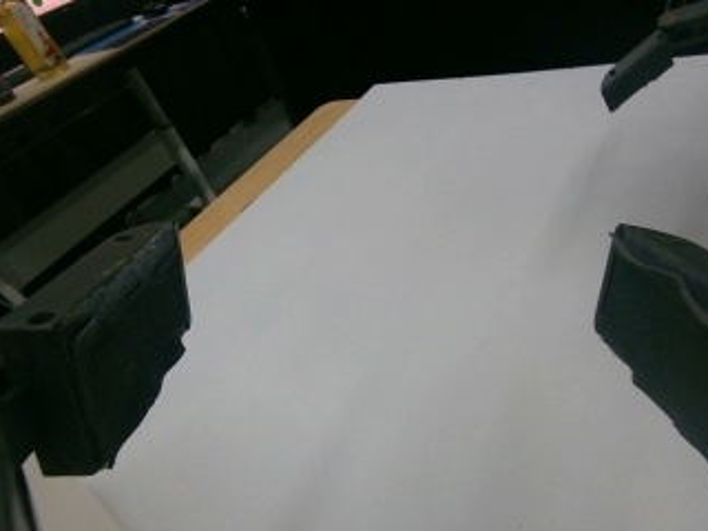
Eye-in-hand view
3D distance between pixel (571, 463) and pixel (262, 82): 259.2 centimeters
pixel (262, 82) observed depth: 251.8 centimeters
pixel (344, 476) distance from viewpoint: 25.1 centimeters
depth reading for pixel (571, 463): 21.9 centimeters
straight-line distance pixel (344, 476) to pixel (144, 100): 172.4 centimeters
closer to viewer pixel (144, 100) vs pixel (332, 310): pixel (332, 310)
depth reading for pixel (596, 147): 39.4 centimeters
camera range to pixel (704, 394): 7.1 centimeters
